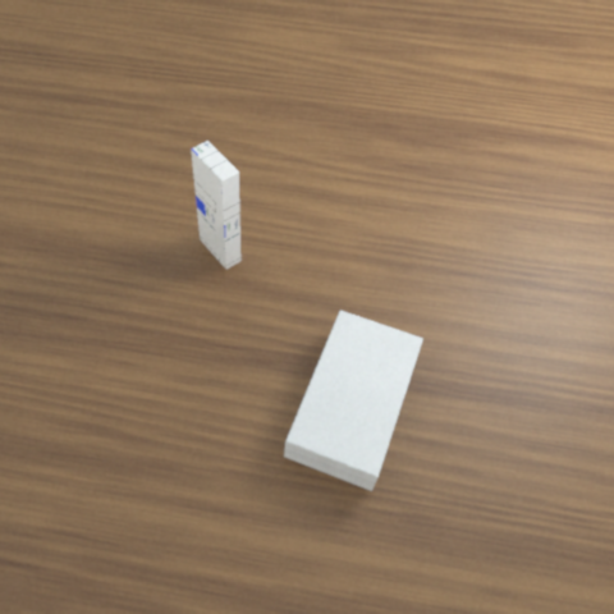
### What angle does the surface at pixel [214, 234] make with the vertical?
0 degrees

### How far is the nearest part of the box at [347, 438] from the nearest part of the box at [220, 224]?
11.1 centimetres

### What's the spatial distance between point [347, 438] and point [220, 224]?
20.7 centimetres

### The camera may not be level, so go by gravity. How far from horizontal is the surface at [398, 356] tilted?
0 degrees

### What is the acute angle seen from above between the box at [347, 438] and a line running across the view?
70 degrees

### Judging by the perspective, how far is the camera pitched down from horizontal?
56 degrees

